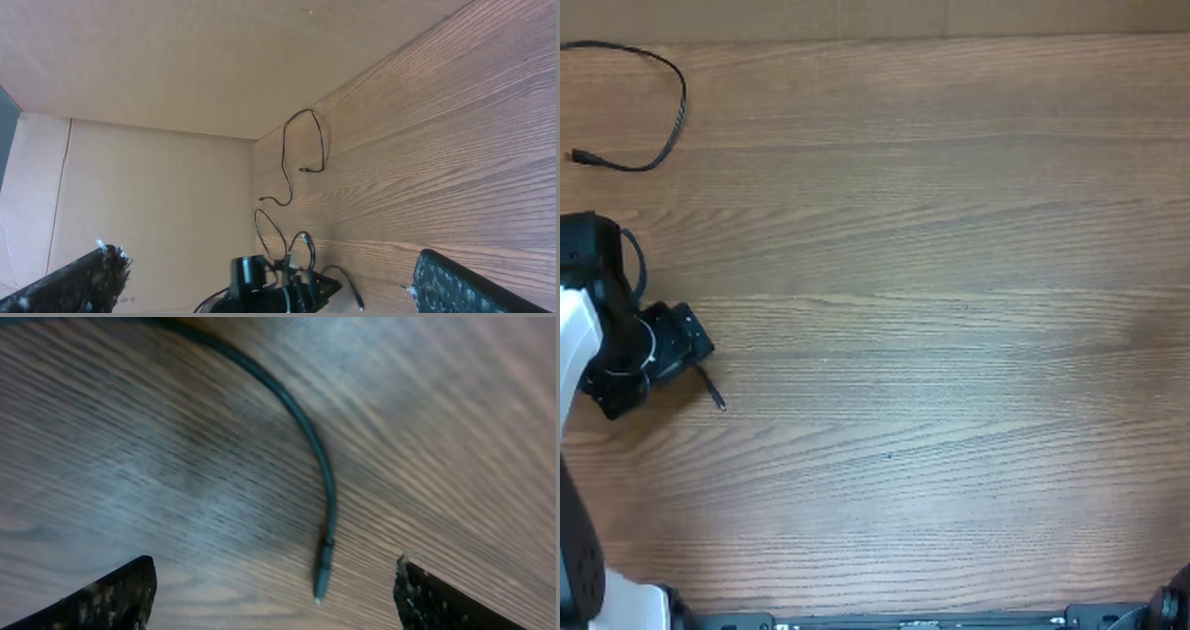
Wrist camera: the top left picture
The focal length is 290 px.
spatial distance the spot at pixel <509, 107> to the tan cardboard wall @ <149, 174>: 101.4 centimetres.
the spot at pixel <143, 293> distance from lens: 95.1 centimetres.
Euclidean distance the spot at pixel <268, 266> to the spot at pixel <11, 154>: 85.9 centimetres.
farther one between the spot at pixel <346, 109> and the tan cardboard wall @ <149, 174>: The tan cardboard wall @ <149, 174>.
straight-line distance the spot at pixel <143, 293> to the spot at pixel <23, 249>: 36.6 centimetres.
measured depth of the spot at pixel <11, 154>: 86.5 centimetres.
